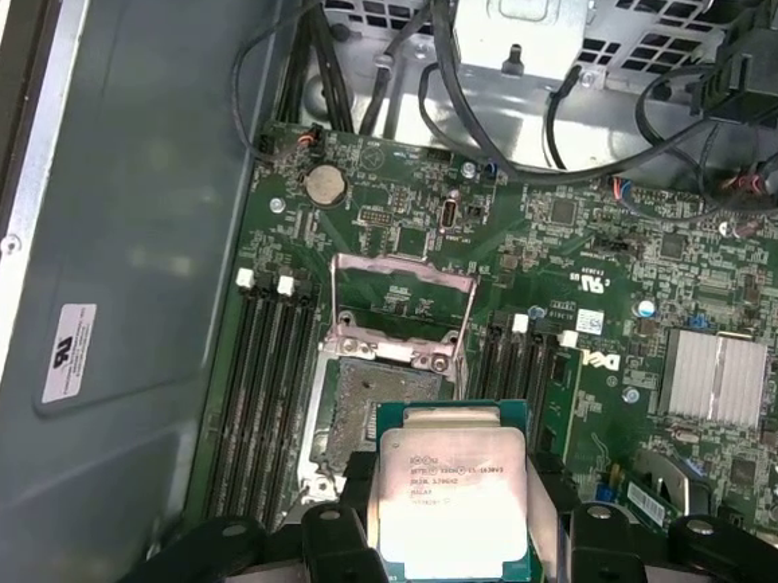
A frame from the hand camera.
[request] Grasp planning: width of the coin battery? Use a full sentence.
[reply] The breadth of the coin battery is about 21 millimetres.
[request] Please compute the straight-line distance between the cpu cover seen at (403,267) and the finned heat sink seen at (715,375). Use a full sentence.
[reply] Between the cpu cover and the finned heat sink, the distance is 161 millimetres.
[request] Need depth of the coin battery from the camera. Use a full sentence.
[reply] The coin battery appears at a camera distance of 273 millimetres.
